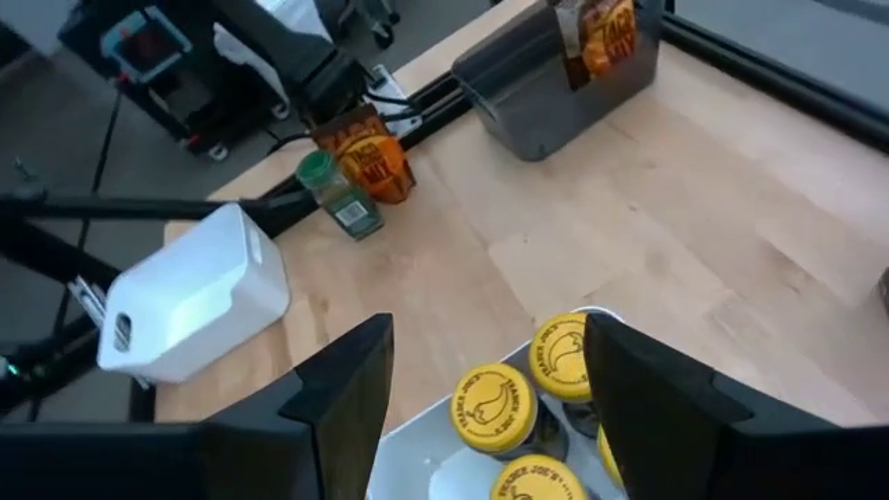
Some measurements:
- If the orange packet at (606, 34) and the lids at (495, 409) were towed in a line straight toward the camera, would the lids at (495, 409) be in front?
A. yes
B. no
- A
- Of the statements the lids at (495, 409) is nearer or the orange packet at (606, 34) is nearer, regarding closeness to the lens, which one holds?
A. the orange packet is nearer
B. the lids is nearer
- B
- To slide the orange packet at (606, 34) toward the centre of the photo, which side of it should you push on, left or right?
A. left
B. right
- B
